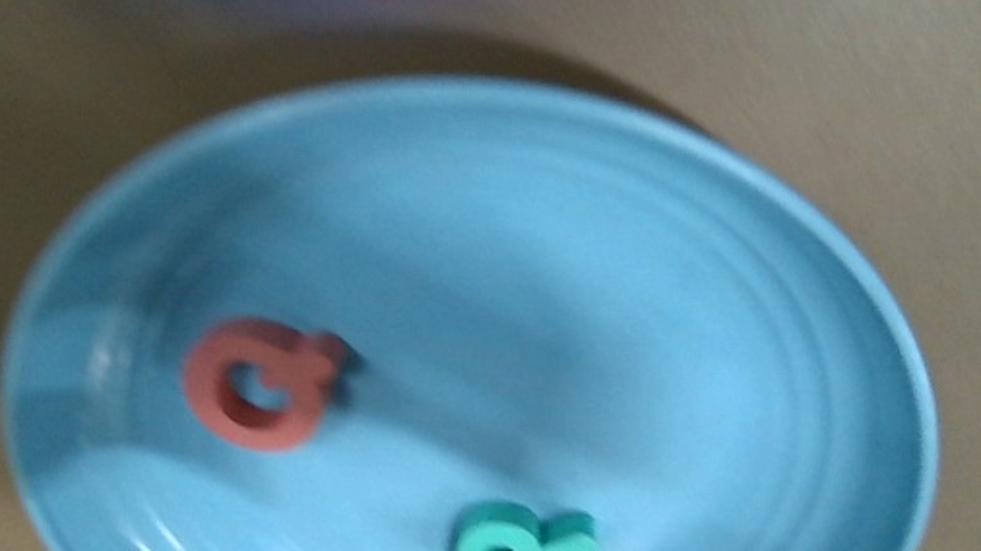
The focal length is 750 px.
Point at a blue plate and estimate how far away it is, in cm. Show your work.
Location: (733, 354)
Endpoints: (4, 422), (937, 422)
Size in pixels = 937 - 4 = 933 px
Actual size ≈ 18.4 cm
Distance from the camera = focal length · actual size / size in pixels = 750 · 18.4 / 933 = 14.8 cm
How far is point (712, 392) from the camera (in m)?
0.17
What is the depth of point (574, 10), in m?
0.13
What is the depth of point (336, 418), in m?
0.18
